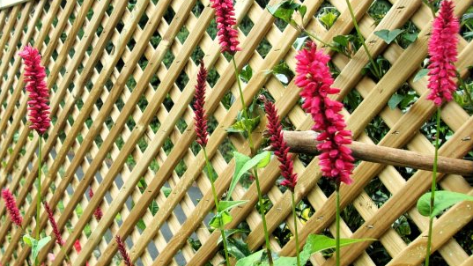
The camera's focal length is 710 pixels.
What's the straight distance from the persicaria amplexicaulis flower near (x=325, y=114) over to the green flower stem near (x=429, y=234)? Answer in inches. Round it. ~6 inches.
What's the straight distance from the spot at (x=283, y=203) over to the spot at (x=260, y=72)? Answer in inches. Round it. ~6 inches.
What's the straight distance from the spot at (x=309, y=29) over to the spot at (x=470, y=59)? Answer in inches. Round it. ~8 inches.
